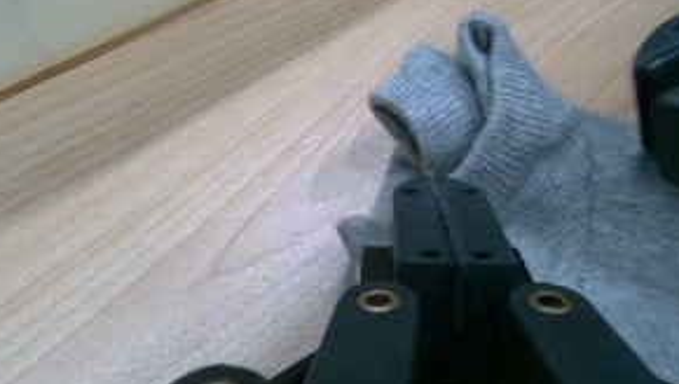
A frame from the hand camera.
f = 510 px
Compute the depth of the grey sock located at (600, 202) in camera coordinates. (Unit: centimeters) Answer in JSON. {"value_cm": 10.3}
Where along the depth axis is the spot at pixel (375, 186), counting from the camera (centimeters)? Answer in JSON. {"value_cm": 13.6}
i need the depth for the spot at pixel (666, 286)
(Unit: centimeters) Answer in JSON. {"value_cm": 9.5}
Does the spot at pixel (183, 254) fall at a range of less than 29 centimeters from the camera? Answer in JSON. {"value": true}
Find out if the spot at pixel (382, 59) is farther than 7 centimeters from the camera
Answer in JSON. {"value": true}
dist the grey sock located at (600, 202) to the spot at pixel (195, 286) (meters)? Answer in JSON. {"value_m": 0.092}
